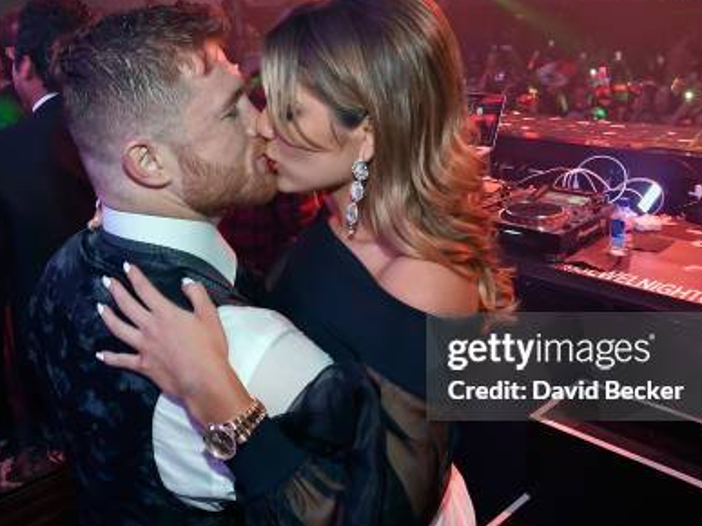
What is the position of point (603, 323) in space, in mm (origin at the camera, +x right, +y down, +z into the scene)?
(841, 201, 2479)

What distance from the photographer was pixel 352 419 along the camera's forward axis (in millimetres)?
968

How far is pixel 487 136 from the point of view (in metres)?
3.15

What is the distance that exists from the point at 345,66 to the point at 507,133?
229 centimetres

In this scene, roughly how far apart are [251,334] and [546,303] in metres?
1.82

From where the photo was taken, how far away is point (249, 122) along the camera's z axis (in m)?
1.20

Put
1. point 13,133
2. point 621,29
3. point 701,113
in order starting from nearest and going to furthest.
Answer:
point 13,133 < point 701,113 < point 621,29

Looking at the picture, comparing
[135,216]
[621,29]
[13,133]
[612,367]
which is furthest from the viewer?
[621,29]

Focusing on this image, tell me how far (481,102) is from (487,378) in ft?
4.24

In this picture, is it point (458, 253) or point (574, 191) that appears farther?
point (574, 191)

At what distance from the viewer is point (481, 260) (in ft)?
4.63

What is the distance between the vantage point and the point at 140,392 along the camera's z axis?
1.02 metres

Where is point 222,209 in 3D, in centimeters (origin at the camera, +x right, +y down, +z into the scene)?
(-21, -9, 117)

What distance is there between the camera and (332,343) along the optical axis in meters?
1.25

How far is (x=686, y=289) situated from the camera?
90.2 inches

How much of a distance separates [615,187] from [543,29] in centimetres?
910

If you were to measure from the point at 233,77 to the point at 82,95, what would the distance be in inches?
9.3

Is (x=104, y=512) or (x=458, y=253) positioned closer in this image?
(x=104, y=512)

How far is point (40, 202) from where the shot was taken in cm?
222

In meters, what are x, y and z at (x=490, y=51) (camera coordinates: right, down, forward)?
(1.89, -2.88, 9.89)

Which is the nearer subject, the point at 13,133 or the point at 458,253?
the point at 458,253

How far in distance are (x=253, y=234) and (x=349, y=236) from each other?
3.40 ft

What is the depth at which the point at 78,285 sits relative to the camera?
3.55ft
